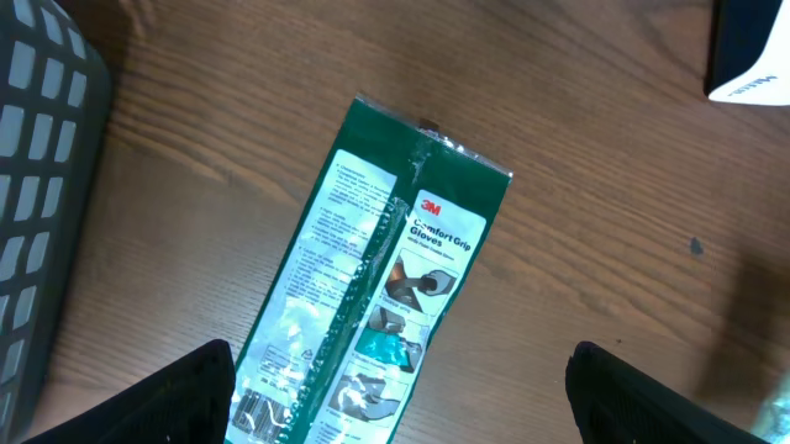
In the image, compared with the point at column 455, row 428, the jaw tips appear higher.
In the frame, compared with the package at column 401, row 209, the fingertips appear lower.
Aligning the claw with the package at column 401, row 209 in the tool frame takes 0.3 cm to the right and 5.3 cm down.
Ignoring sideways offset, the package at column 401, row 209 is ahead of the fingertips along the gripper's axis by 20.9 cm.
